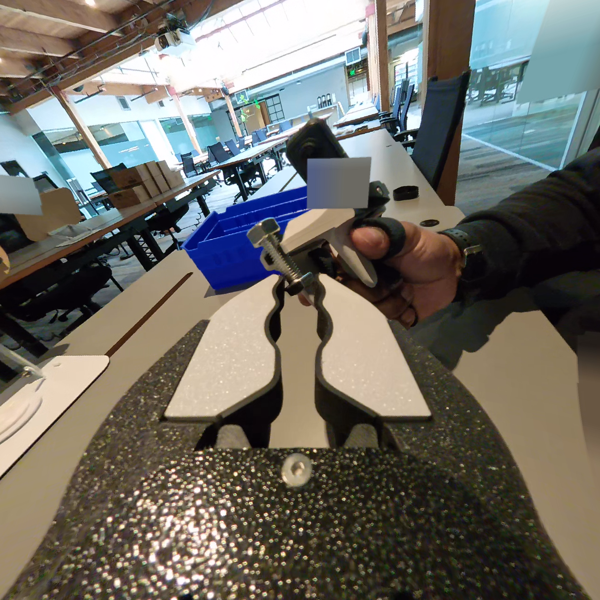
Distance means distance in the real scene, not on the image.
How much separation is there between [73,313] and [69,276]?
345 millimetres

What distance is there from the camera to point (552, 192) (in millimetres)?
254

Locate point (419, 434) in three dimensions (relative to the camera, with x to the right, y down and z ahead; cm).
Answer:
(2.9, 3.2, 6.0)

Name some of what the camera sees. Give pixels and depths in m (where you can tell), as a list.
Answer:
- silver hex-head bolt (274, 251): 0.128 m
- nut (300, 283): 0.128 m
- blue plastic bin (227, 256): 0.447 m
- grey table (130, 324): 0.470 m
- black ring (405, 193)

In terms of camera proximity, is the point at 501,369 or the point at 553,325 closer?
the point at 501,369

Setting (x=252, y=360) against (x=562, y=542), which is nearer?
(x=252, y=360)

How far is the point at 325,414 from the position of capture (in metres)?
0.077

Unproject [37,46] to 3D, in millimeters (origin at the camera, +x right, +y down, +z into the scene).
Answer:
(-4477, -4317, 4290)

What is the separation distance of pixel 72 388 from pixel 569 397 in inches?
22.07

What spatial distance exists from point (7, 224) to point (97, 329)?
80.64 inches

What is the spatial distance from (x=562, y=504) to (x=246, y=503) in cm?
22.3

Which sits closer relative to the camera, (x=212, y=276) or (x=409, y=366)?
(x=409, y=366)

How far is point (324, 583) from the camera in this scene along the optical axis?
38 mm

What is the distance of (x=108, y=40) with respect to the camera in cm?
463.0

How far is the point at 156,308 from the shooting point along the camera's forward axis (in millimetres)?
498

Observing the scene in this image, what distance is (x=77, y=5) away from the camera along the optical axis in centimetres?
390.3

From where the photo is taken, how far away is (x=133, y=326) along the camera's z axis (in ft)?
1.522

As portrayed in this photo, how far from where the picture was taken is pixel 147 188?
7.675 feet
